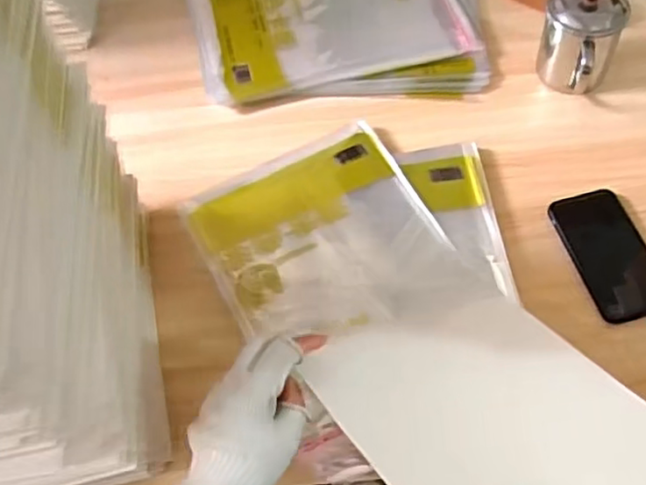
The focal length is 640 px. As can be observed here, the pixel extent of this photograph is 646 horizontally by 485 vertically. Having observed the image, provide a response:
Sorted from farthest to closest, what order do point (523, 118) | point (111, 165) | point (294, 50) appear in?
point (294, 50), point (523, 118), point (111, 165)

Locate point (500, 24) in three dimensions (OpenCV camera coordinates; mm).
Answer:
(225, -273, 817)

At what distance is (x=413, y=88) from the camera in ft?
2.54

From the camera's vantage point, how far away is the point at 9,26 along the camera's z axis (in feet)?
1.27

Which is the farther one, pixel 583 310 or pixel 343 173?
pixel 343 173

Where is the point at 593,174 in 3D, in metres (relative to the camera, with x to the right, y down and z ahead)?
(0.295, -0.075, 0.686)

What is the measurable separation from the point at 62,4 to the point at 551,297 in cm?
66.8

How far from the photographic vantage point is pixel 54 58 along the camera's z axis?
470 millimetres

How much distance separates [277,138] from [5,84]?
1.349 feet

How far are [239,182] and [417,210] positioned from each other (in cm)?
20.0

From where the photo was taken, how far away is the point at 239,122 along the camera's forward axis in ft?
2.54

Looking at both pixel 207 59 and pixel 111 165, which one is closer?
pixel 111 165

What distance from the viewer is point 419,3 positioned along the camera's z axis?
2.775 feet

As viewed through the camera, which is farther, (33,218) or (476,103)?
(476,103)

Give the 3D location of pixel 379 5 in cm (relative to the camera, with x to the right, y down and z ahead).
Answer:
(7.5, -30.6, 85.4)

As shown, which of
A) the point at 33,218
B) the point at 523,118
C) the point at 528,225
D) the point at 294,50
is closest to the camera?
the point at 33,218

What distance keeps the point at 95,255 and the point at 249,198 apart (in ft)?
0.81

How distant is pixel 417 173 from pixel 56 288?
1.398 feet

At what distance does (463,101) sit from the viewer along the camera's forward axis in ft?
2.49

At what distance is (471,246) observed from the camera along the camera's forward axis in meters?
0.64

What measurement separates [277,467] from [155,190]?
0.37 metres

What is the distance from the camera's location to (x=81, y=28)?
2.811 feet

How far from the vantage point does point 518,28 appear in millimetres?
812
